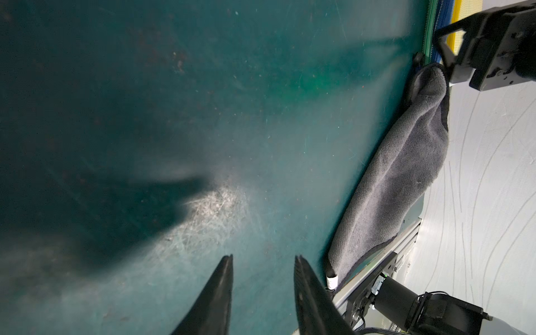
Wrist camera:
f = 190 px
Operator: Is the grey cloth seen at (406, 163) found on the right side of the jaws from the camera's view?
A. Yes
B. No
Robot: A
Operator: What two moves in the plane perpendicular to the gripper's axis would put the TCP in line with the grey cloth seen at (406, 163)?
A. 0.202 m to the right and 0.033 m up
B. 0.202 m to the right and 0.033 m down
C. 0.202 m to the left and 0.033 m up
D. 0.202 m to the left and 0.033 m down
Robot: B
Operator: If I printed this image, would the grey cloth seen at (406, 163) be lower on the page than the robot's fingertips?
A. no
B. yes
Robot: A
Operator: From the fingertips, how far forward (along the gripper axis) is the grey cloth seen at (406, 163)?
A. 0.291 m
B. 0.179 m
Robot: B
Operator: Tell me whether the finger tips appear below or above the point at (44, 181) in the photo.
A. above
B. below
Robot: B
